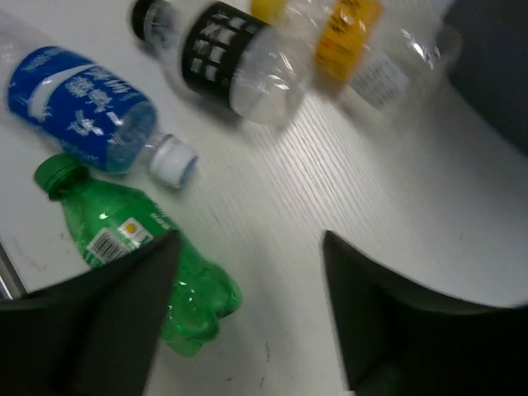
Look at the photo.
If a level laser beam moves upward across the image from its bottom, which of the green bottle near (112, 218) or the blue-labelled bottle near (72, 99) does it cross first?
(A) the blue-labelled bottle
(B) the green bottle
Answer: (B) the green bottle
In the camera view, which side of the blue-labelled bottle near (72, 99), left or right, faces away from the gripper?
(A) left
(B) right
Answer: (A) left
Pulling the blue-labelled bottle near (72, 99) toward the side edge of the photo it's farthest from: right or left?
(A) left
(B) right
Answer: (B) right
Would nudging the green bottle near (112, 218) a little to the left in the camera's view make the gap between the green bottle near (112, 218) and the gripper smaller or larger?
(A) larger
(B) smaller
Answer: (A) larger
